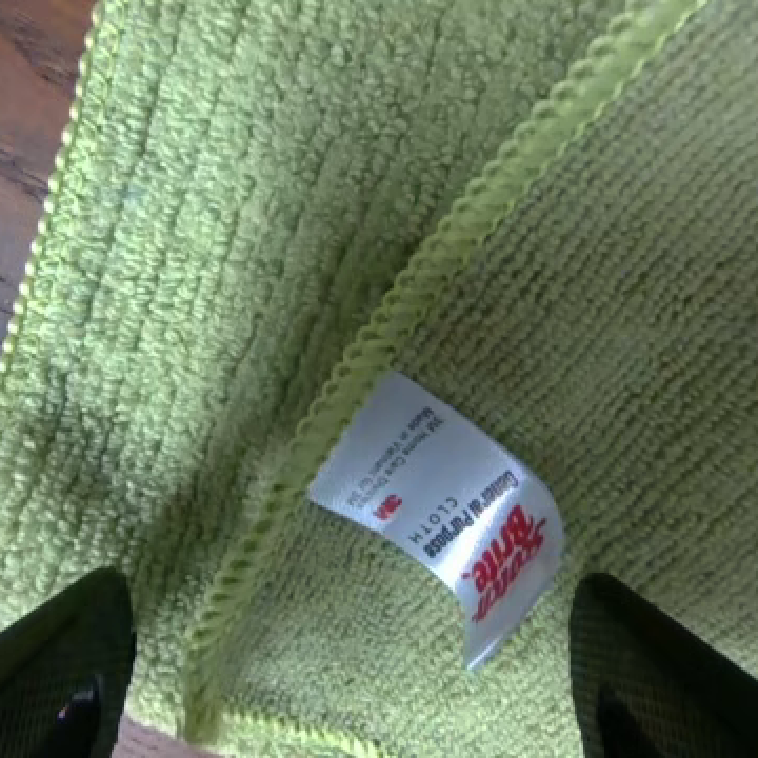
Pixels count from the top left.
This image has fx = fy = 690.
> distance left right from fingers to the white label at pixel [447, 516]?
right 14mm
